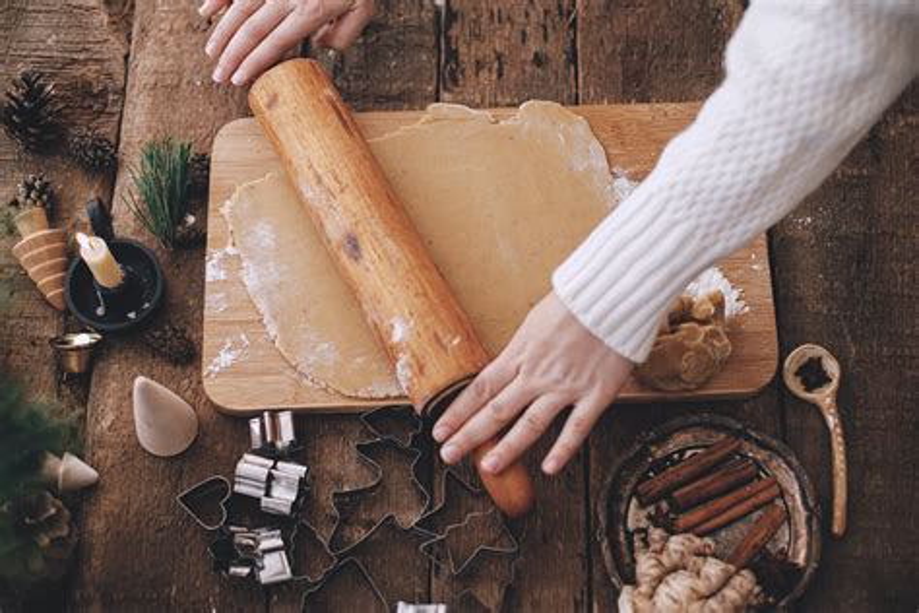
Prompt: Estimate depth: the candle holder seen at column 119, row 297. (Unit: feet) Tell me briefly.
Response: Close to 4.1 feet.

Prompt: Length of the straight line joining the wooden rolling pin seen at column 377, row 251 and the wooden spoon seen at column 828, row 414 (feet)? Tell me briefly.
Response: Around 1.2 feet, point to point.

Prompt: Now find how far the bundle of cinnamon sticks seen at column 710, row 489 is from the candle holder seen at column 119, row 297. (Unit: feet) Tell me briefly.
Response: Approximately 1.6 feet.

